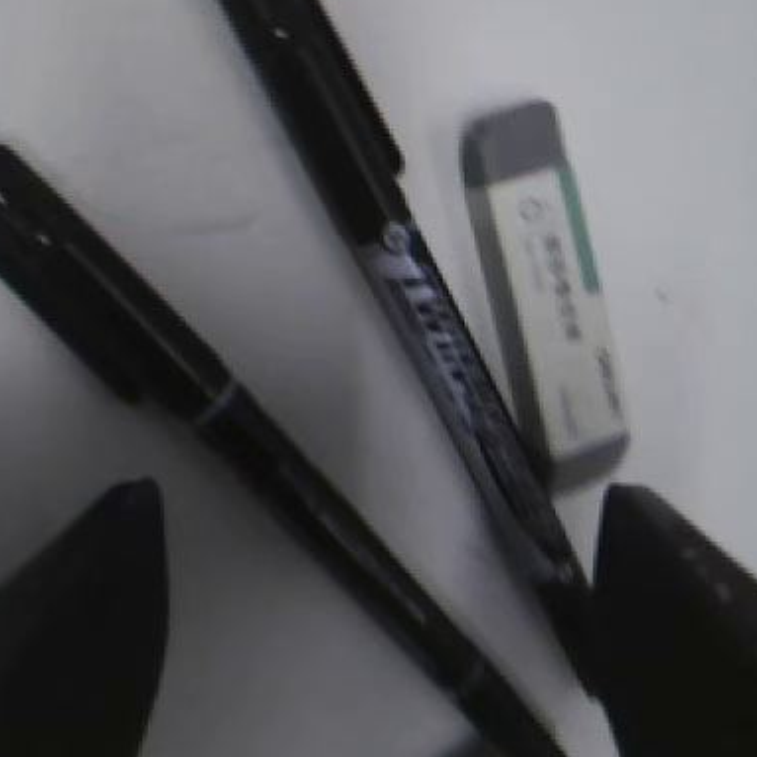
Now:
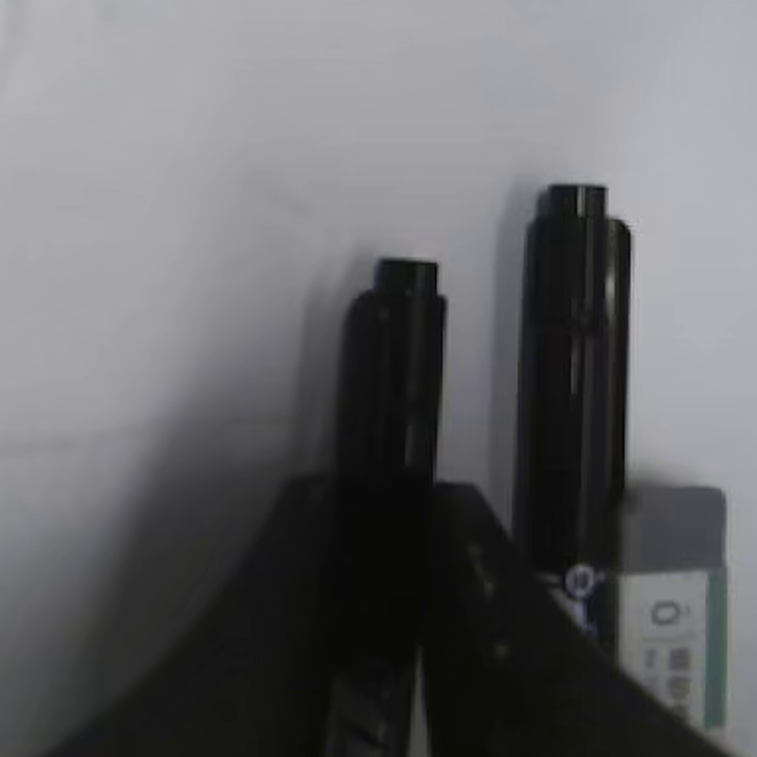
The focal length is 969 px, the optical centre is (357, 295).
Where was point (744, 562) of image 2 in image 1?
[591, 167]
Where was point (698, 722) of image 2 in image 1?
[578, 290]
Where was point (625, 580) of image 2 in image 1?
[493, 190]
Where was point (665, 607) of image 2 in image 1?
[529, 205]
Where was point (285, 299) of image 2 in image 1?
[152, 33]
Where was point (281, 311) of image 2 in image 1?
[152, 44]
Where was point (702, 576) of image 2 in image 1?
[551, 172]
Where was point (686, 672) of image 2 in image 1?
[559, 253]
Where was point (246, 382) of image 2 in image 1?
[141, 112]
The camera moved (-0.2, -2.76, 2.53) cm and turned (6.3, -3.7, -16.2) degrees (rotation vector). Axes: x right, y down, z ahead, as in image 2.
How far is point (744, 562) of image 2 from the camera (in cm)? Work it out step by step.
In image 1: (591, 167)
Lens distortion: small
Corrected for the turn = (591, 167) rotated by (-6.3, 3.7, 16.2) degrees = (668, 352)
Disparity in y = 352 - 562 = -210 px
Pixels from centre = 352 - 295 = 57 px
Depth = (focal length · move down - pixels from centre · move ahead) / disparity = (969 · (-2.76) - 57 · 2.53) / (-210) = (-2674.44 - 144.21) / (-210) = -2818.65 / (-210) = 13.4 cm
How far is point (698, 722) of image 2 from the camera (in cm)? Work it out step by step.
In image 1: (578, 290)
Lens distortion: small
Corrected for the turn = (578, 290) rotated by (-6.3, 3.7, 16.2) degrees = (624, 469)
Disparity in y = 469 - 722 = -253 px
Pixels from centre = 469 - 295 = 174 px
Depth = (focal length · move down - pixels from centre · move ahead) / disparity = (969 · (-2.76) - 174 · 2.53) / (-253) = (-2674.44 - 440.22) / (-253) = -3114.66 / (-253) = 12.3 cm
